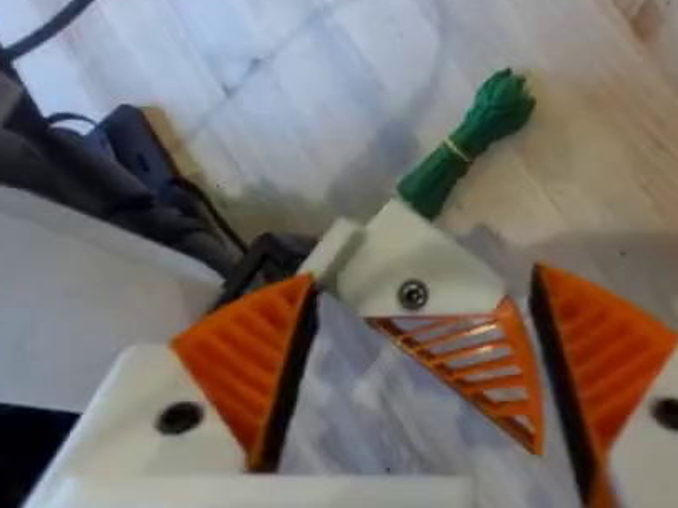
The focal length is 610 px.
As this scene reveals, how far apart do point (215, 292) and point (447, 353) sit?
87 mm

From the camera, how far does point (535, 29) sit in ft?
1.16

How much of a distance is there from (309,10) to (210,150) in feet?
0.38

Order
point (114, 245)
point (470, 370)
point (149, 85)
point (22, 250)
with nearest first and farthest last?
point (22, 250) < point (114, 245) < point (470, 370) < point (149, 85)

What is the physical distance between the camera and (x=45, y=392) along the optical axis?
191 millimetres

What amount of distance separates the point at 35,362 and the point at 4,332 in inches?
0.55

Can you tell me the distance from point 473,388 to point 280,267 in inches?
3.37

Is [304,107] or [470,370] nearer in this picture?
[470,370]

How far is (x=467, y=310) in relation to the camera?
0.683 ft

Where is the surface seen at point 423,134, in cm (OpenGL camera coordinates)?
(5.4, 7.6, -38.1)

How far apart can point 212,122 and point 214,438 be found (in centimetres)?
33.5

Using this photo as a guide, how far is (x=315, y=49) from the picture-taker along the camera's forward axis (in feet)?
1.33

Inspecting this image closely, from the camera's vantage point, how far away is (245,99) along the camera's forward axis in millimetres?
426

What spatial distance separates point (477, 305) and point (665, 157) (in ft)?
0.65

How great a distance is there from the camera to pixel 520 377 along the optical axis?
21.5 cm

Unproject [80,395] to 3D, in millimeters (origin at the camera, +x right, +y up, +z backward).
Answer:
(-79, -44, -198)

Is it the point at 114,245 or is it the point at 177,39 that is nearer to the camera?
the point at 114,245

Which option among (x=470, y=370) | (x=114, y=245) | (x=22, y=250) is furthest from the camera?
(x=470, y=370)

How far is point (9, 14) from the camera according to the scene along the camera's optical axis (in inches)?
19.52

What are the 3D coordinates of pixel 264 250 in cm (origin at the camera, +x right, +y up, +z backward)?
(-2.5, 0.1, -21.5)

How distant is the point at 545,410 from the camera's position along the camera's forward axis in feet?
1.17

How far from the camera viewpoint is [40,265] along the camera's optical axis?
17.6 centimetres

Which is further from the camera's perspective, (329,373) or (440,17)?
(329,373)
